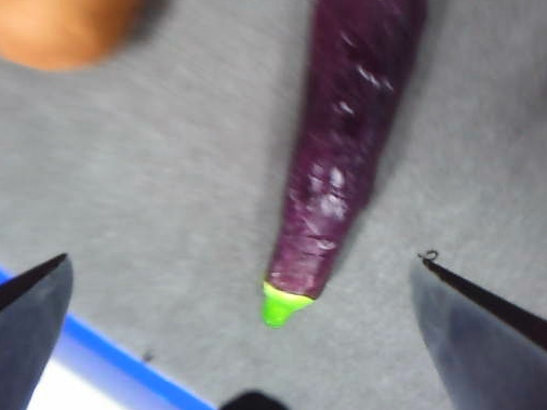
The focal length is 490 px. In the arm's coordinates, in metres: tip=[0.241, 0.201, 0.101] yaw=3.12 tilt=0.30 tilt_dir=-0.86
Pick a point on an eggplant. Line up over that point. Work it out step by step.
Eggplant: pixel (371, 5)
Spot straight below the gripper: (279, 211)
Offset right in the picture: about 0.032 m
Offset up in the picture: about 0.079 m
Picture right, in the arm's axes = (cos(yaw), sin(yaw)) = (cos(3.12), sin(3.12)) = (-1.000, 0.022)
Picture up, in the arm's axes = (-sin(yaw), cos(yaw)) = (-0.022, -1.000)
Move = offset right * picture right + offset up * picture up = 0.032 * (-1.000, 0.022) + 0.079 * (-0.022, -1.000) = (-0.034, -0.078) m
Target = tip + move = (0.241, 0.201) + (-0.034, -0.078) = (0.207, 0.123) m
Distance to move = sqrt((-0.034)^2 + (-0.078)^2) = 0.085 m
Lined up before the move (within 0.02 m)? 0.085 >= 0.02, so no
